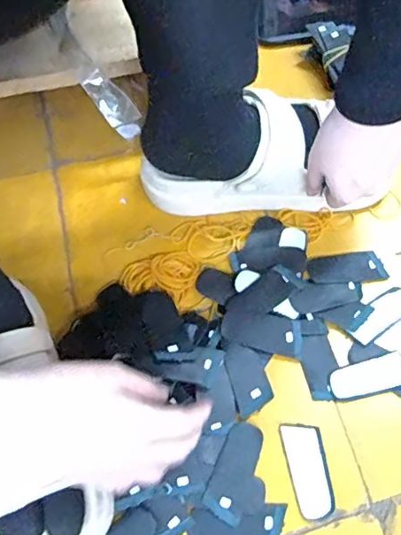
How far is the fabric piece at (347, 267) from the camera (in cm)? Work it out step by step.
Edge pixels: (307, 273), (383, 264)
True size ≈ 7.3 cm
Size in the image = √((383 − 307)² + (273 − 264)²) = 77 px
Focal length ≈ 520 px
Depth = focal length × true size / size in the image = 520 × 7.3 / 77 = 49.3 cm
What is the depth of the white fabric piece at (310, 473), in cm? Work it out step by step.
Edge pixels: (297, 424), (319, 521)
True size ≈ 8.0 cm
Size in the image = √((319 − 297)² + (521 − 424)²) = 99 px
Depth = focal length × true size / size in the image = 520 × 8.0 / 99 = 42.0 cm
